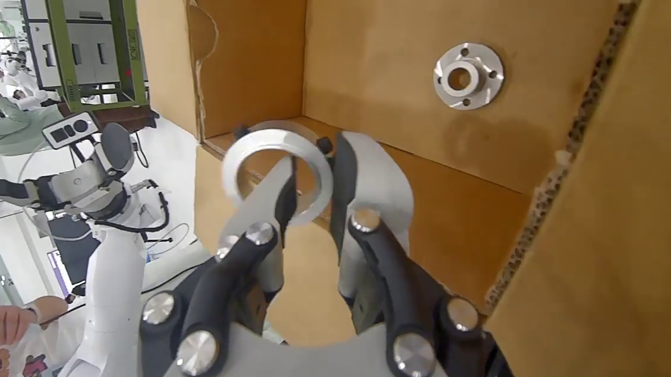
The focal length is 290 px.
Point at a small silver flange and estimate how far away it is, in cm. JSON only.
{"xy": [468, 75], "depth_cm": 24.6}
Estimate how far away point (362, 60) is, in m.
0.321
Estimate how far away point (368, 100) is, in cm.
33.0
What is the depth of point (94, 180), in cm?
35.9
